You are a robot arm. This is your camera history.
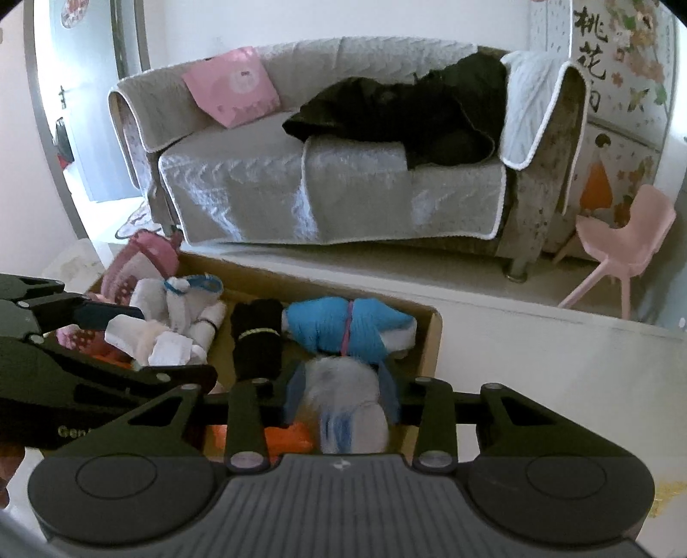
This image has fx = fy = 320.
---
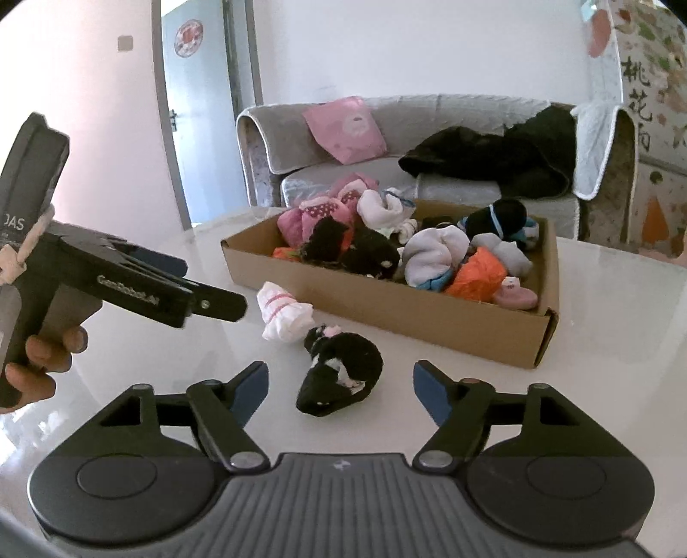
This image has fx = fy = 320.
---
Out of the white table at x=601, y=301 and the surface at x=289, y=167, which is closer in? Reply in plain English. The white table at x=601, y=301 is nearer the lens.
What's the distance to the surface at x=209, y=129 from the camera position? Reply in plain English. Estimated at 1977 mm.
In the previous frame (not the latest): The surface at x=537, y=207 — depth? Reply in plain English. Maybe 799 mm.
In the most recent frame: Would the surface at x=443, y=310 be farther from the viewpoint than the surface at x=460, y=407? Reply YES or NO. YES
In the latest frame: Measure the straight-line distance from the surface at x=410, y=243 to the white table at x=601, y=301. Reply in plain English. Estimated: 214 mm.
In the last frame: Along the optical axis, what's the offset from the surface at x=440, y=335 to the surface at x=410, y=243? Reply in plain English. 58 mm behind.
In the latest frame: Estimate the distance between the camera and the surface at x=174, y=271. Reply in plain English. 259 mm, roughly.
